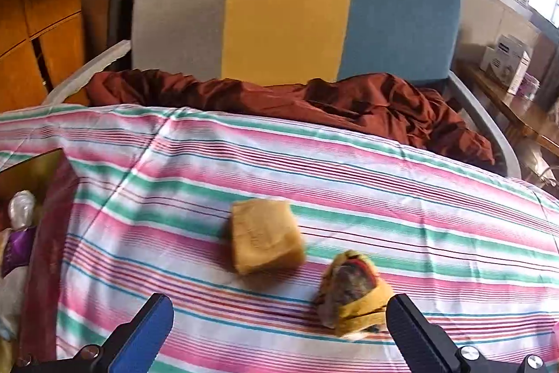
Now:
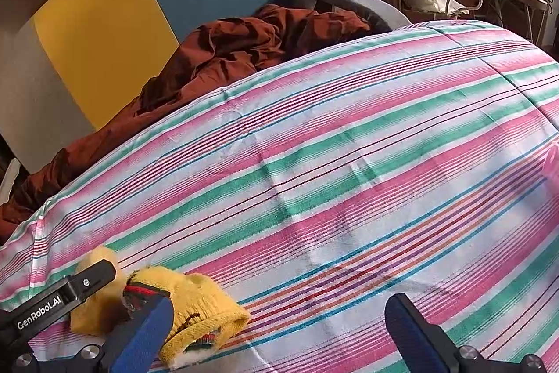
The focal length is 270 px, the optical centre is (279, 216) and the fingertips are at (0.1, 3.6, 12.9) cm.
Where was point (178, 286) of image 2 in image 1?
[381, 281]
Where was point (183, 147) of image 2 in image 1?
[366, 170]
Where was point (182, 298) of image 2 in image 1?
[383, 291]
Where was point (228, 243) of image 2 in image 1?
[389, 266]
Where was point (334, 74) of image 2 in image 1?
[474, 192]
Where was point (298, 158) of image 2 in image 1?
[443, 238]
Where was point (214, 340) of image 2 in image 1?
[375, 330]
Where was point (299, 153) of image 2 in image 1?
[445, 234]
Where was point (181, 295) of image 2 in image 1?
[383, 289]
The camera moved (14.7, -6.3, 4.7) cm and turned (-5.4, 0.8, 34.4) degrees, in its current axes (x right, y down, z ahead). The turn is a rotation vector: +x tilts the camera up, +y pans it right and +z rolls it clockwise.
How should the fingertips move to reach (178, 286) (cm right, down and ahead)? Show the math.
Same point in image 1: (381, 281)
Lens distortion: too large to triangulate
Estimated depth ≈ 15.0 cm
Right of the camera ≈ -6.0 cm
Down from the camera ≈ 4.2 cm
Offset = (right, down, depth) − fingertips = (-6.0, 4.2, 15.0) − (0.1, 3.6, 12.9) = (-6.1, 0.6, 2.1) cm
Between the fingers? no
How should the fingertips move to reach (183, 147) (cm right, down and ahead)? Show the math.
Same point in image 1: (366, 170)
Lens distortion: too large to triangulate
Estimated depth ≈ 26.9 cm
Right of the camera ≈ -10.2 cm
Down from the camera ≈ -7.3 cm
Offset = (right, down, depth) − fingertips = (-10.2, -7.3, 26.9) − (0.1, 3.6, 12.9) = (-10.3, -10.9, 14.0) cm
Between the fingers? no
